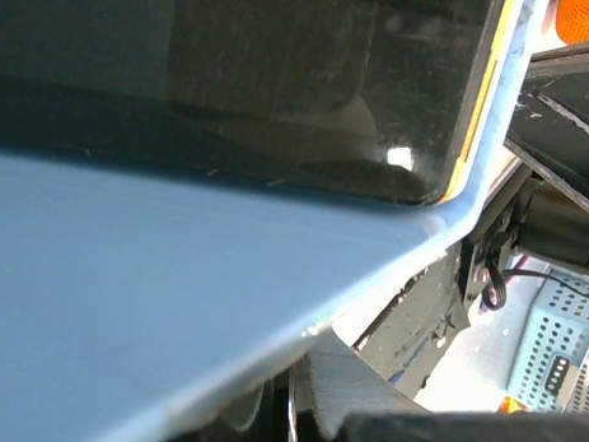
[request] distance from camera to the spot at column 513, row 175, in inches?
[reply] The spot at column 513, row 175 sits about 15.4 inches away.
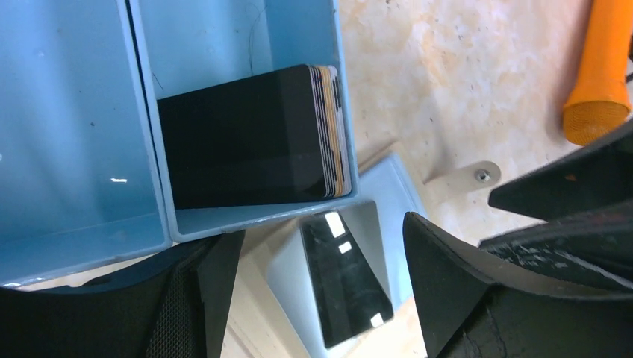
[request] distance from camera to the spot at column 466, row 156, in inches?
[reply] The spot at column 466, row 156 sits about 10.4 inches away.
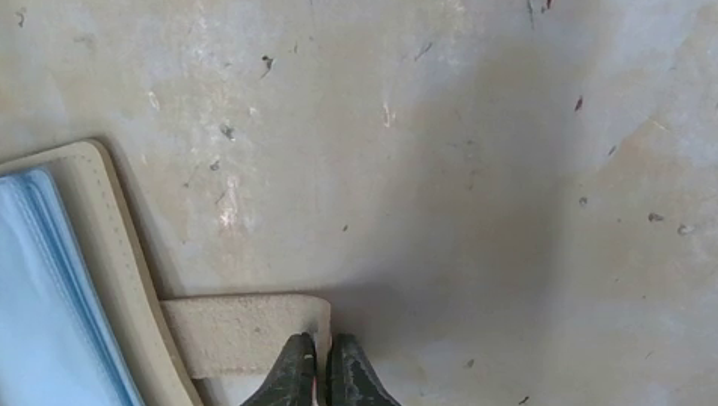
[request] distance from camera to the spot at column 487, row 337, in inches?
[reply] The spot at column 487, row 337 sits about 5.4 inches away.
